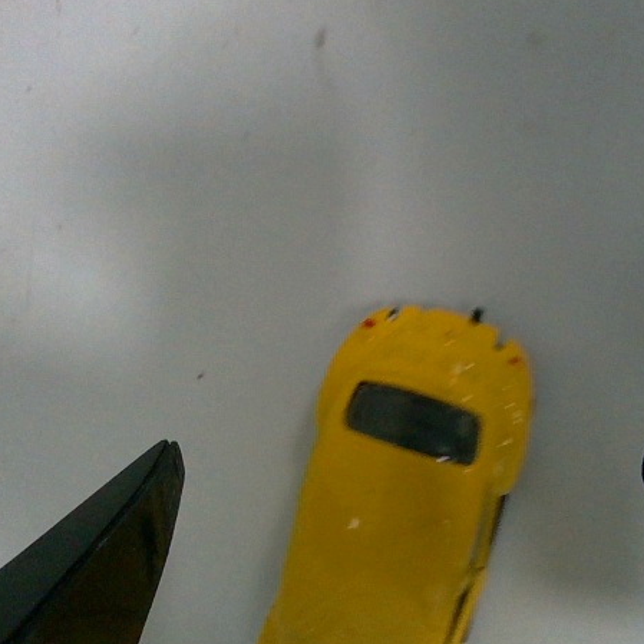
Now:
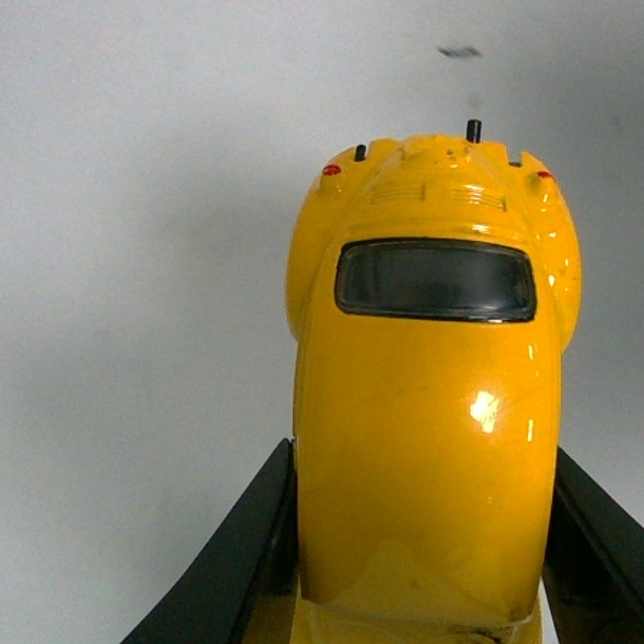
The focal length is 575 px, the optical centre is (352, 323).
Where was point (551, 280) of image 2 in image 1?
moved
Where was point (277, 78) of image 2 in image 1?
[59, 59]
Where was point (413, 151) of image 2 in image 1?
moved
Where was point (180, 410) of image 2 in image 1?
[16, 532]
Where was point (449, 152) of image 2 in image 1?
moved
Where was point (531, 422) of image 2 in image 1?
moved
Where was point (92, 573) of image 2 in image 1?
out of view
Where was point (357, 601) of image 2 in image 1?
moved
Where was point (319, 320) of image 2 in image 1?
moved
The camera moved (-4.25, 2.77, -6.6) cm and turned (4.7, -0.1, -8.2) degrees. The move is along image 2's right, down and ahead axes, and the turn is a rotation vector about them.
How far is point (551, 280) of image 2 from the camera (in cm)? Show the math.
In image 1: it moved, so can't triangulate
Depth ≈ 8.6 cm
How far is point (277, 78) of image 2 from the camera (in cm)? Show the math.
In image 1: (59, 59)
Lens distortion: small
With the camera's turn undone = (59, 59) rotated by (-4.7, 0.1, 8.2) degrees = (107, 77)
Parallax in x = 107 − 277 = -170 px
Pixels from centre = 107 − 352 = -245 px
Depth = (focal length × move right − pixels from centre × move ahead) / parallax = (575 × (-4.25) − (-245) × (-6.6)) / (-170) = (-2443.75 − 1617) / (-170) = -4060.75 / (-170) = 23.9 cm
